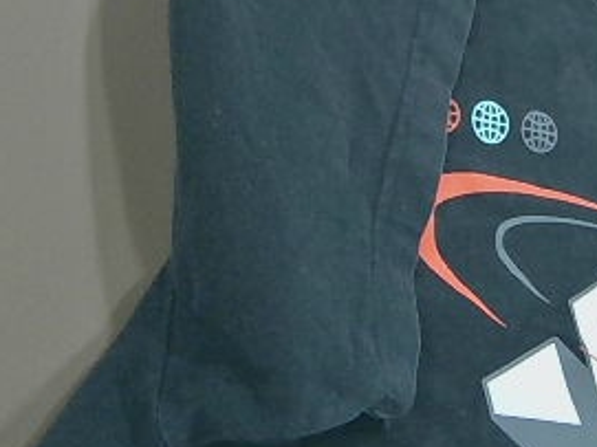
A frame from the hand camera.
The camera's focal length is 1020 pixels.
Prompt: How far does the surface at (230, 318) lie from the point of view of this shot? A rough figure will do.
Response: 32 cm

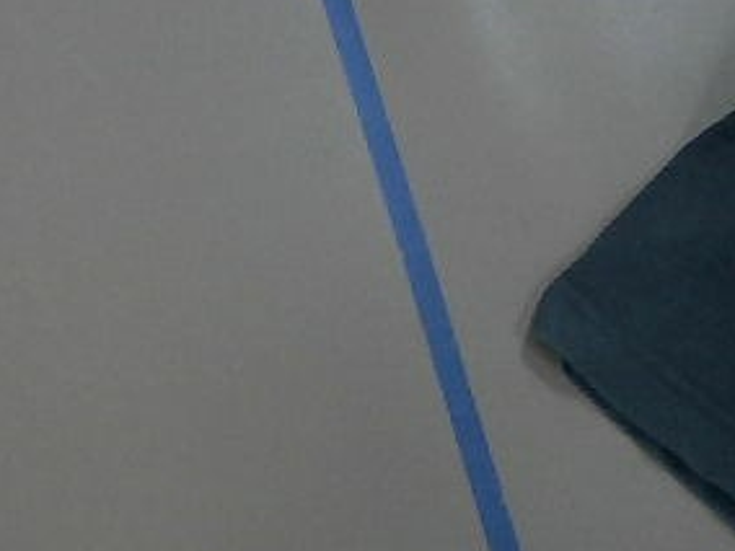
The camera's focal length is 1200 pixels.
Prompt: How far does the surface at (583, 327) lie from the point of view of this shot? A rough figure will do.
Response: 41 cm

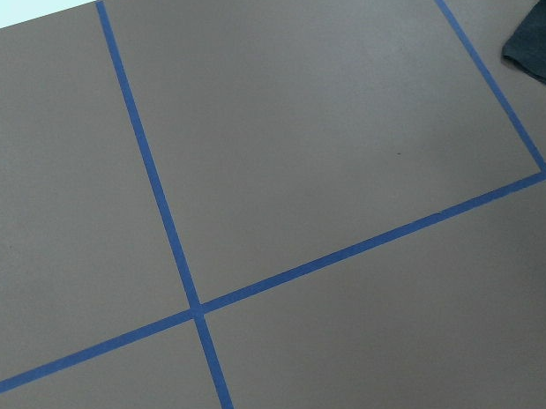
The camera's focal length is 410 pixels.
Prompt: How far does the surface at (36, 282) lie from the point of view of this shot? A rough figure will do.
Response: 41 cm

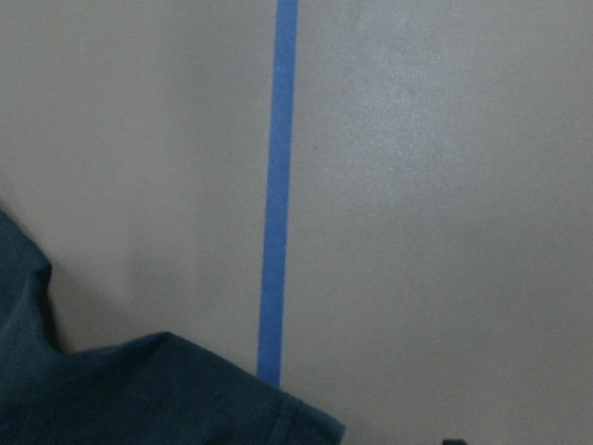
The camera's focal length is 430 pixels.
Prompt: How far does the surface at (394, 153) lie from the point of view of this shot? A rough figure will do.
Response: 19 cm

